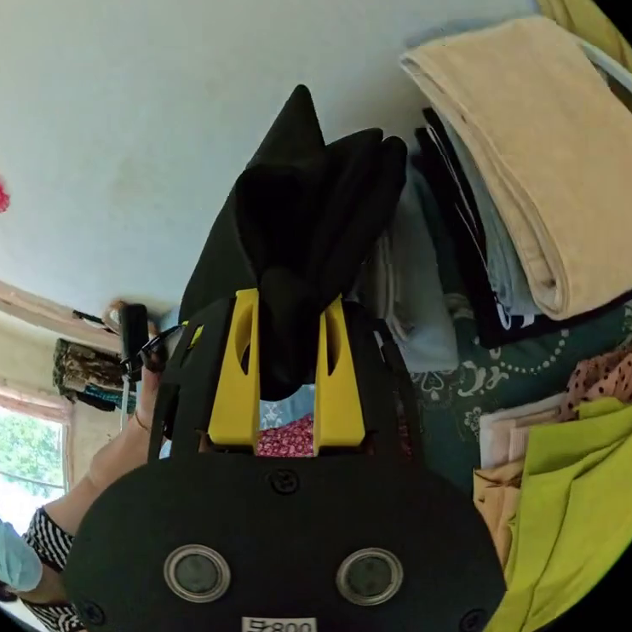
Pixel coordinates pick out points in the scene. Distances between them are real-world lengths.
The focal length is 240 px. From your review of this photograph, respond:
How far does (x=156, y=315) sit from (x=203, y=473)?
4.511 ft

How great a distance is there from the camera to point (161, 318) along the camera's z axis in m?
1.148

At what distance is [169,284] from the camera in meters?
0.880

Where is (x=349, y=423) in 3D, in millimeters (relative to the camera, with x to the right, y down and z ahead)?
(10, 32, 67)

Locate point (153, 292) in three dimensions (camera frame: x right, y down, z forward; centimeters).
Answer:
(-74.1, -9.8, 92.9)

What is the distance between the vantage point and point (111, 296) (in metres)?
0.911

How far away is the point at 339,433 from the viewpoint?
64 mm

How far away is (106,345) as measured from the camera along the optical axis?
5.647ft

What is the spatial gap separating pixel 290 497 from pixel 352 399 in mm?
35

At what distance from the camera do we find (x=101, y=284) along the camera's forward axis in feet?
2.632

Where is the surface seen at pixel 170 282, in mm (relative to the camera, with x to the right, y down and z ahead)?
(-607, -135, 875)

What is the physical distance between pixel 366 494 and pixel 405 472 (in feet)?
0.038

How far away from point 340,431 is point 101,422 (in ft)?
11.281

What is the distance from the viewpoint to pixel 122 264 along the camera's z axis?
70.9 centimetres

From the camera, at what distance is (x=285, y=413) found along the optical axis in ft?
1.676

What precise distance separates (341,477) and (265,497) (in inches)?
0.70

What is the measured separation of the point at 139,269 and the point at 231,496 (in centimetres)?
100.6

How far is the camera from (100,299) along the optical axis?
92.1 centimetres
